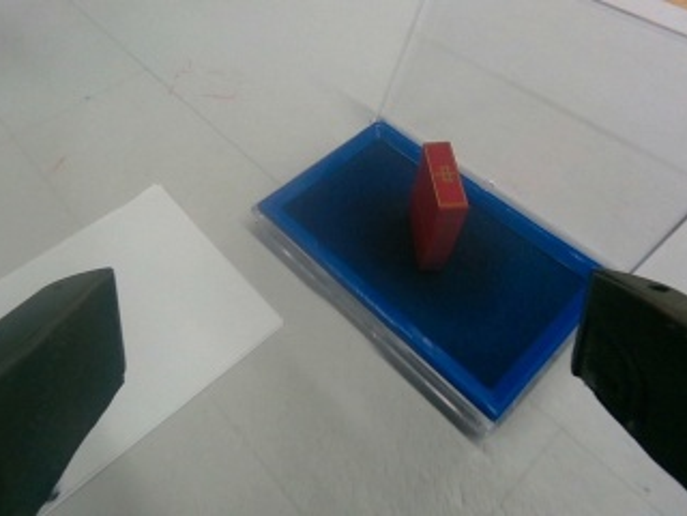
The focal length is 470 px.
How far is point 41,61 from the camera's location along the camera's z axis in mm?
296

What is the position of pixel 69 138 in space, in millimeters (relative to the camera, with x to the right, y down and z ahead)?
(-160, -70, 258)

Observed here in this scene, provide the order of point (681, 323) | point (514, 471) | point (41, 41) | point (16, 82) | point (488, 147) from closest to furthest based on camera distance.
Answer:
point (681, 323) → point (514, 471) → point (488, 147) → point (16, 82) → point (41, 41)

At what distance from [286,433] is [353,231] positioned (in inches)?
3.50

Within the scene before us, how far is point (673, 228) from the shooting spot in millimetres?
230

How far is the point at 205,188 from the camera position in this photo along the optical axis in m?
0.241

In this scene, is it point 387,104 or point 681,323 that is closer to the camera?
point 681,323

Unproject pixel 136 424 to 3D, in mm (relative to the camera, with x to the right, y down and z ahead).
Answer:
(-81, 65, 175)

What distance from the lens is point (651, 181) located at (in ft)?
0.817

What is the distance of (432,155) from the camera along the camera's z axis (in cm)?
17.7

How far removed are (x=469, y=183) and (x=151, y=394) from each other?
16.6 cm

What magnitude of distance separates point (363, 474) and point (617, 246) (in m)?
0.157

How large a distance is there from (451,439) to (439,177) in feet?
0.319

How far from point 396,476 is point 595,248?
14.1 cm

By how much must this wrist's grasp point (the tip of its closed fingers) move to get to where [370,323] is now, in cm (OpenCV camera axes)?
(1.2, 2.1, 8.5)

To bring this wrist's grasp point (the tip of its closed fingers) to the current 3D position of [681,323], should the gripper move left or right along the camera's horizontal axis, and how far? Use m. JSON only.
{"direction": "right", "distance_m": 0.051}

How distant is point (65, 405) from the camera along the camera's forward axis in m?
0.069

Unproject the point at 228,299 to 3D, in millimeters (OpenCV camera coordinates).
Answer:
(-52, 19, 206)

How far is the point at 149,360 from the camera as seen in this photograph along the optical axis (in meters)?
0.189

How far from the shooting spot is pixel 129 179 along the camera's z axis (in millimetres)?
243

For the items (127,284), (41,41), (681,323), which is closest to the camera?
(681,323)

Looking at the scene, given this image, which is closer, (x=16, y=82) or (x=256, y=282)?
(x=256, y=282)

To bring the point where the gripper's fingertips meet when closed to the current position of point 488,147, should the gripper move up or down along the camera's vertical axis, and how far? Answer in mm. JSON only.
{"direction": "up", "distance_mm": 66}

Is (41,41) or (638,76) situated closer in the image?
(638,76)

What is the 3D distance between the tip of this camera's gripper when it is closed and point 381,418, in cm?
8.9

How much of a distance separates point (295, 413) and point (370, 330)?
0.152 ft

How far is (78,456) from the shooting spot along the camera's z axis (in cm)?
16.8
